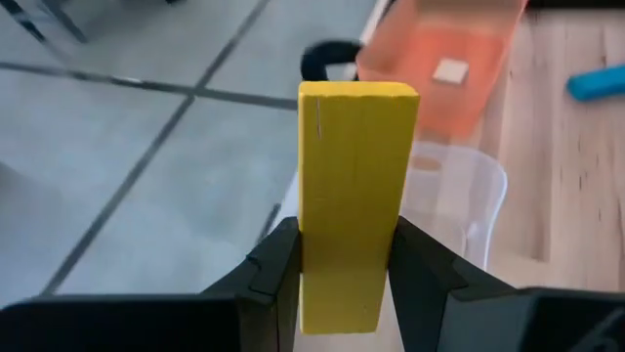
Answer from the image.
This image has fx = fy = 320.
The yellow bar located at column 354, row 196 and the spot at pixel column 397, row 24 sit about 35 cm from each other.
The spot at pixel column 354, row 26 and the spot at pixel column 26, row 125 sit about 221 cm from each other.
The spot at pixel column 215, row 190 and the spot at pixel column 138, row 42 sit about 170 cm from each other.
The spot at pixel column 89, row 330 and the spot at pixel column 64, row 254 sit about 179 cm from each other.
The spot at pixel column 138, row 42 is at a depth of 238 cm.
